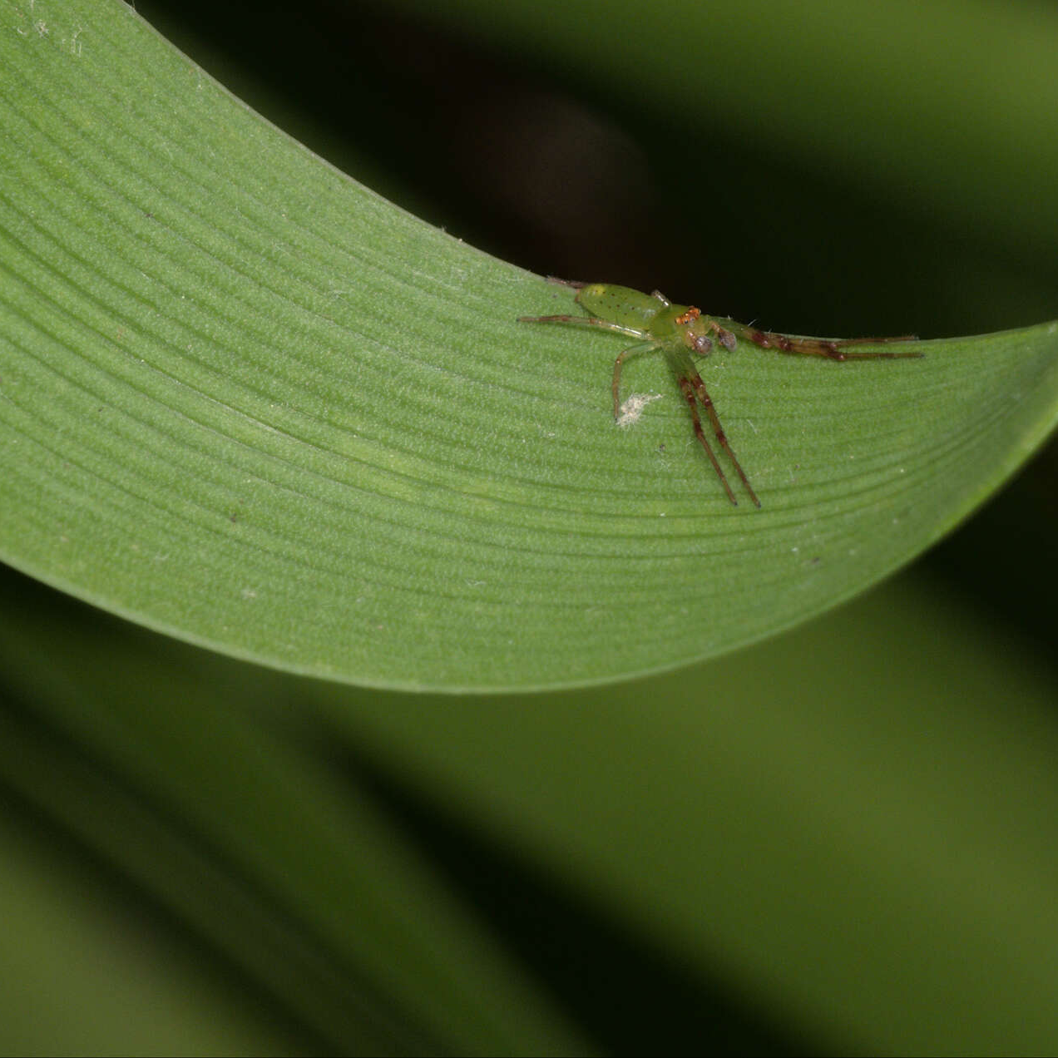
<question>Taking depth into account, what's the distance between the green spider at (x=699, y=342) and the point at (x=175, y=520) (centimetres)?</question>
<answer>about 2.0 centimetres</answer>
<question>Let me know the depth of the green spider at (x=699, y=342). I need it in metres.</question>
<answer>about 0.053 metres</answer>
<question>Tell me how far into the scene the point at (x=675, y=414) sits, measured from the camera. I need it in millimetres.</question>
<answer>about 47 millimetres</answer>
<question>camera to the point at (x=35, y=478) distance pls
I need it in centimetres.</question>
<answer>about 3.9 centimetres</answer>
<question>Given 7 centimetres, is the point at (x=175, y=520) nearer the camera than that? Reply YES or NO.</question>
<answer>YES</answer>
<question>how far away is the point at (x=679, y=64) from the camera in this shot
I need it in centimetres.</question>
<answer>about 5.9 centimetres</answer>
